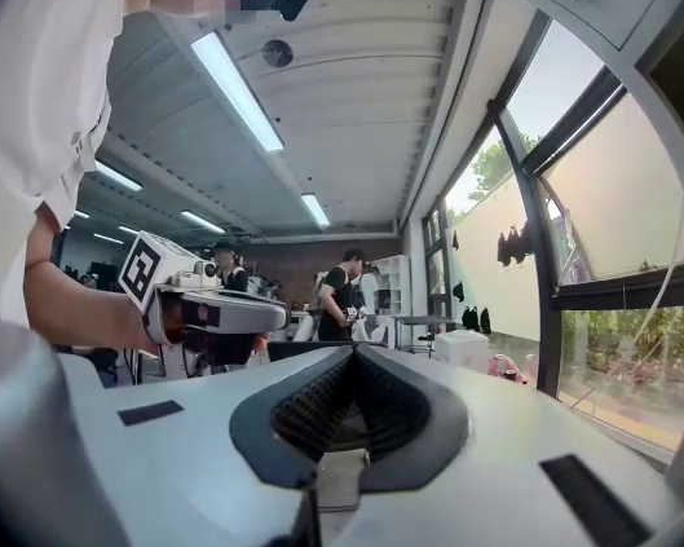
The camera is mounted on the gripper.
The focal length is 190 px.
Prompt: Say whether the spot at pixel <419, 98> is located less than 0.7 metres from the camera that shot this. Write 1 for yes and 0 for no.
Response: 0

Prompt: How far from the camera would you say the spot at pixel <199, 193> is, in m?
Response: 2.908

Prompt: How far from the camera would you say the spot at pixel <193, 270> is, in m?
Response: 0.223

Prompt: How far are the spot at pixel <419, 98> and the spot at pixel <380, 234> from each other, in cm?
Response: 288.9

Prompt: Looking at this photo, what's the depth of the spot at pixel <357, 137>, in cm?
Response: 187.9

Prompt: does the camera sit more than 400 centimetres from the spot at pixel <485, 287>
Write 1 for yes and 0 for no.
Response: 0

